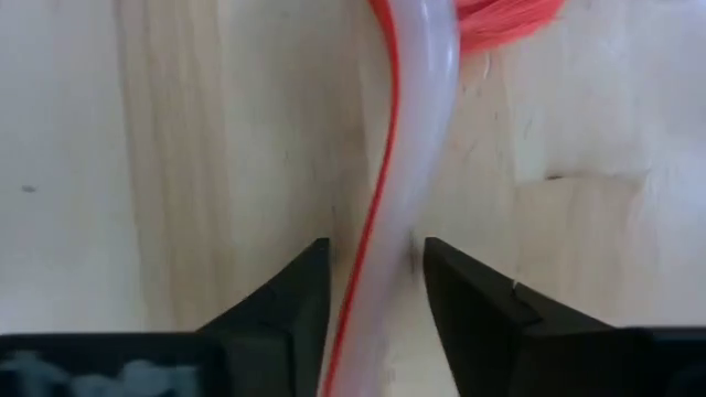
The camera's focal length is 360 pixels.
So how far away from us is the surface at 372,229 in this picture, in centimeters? About 10.4 centimeters.
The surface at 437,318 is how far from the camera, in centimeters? About 10.3 centimeters.
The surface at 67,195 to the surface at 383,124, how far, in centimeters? About 10.2 centimeters.
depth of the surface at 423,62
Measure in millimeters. About 100 millimeters.
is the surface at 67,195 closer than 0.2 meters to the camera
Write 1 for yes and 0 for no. 1
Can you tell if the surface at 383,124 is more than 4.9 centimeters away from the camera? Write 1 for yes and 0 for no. 1
